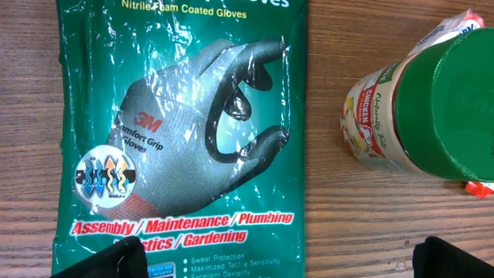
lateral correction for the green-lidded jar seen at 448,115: right
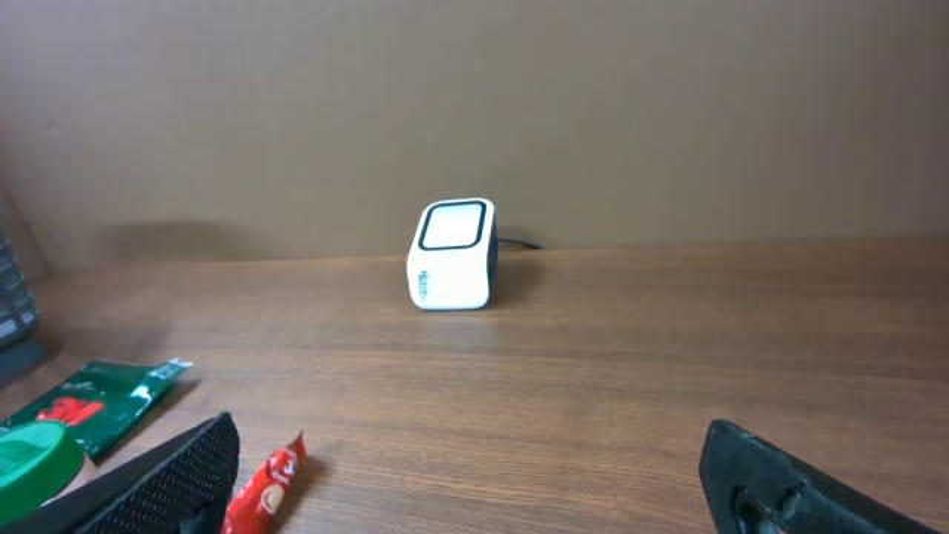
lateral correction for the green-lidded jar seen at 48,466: left
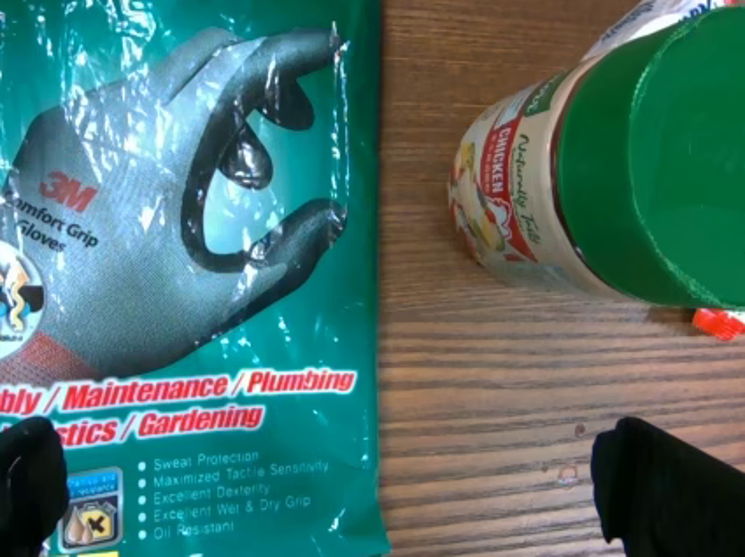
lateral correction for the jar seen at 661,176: right
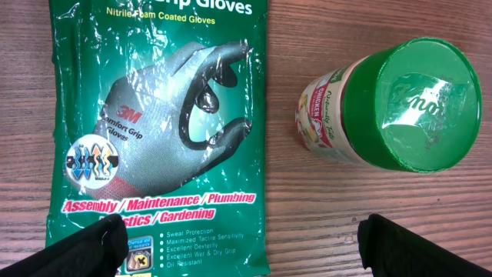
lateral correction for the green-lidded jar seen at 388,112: right
